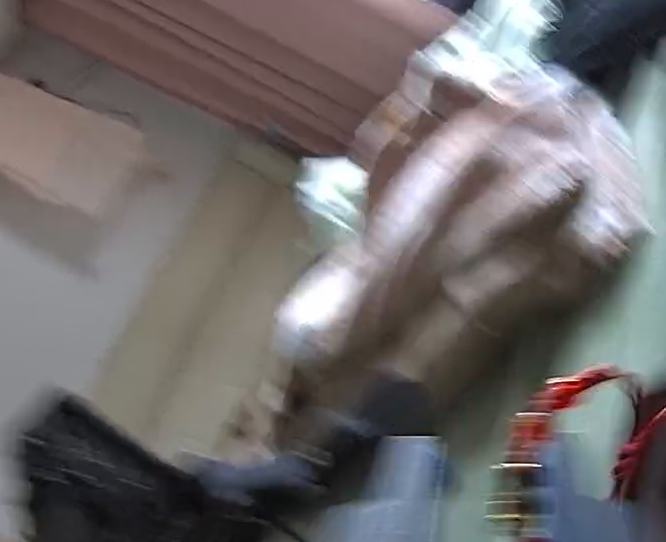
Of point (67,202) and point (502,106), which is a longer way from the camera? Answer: It's point (67,202).
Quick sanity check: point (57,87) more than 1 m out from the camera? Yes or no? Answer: yes
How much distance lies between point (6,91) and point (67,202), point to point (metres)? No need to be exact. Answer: roughly 0.7 m
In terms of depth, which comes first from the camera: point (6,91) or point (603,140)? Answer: Point (603,140) is in front.
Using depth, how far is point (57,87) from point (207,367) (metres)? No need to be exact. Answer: 1.5 m
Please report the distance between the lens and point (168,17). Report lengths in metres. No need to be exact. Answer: Its depth is about 2.1 m.
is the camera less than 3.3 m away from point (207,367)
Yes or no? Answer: yes
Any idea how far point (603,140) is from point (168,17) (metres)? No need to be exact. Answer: My estimate is 2.0 m.
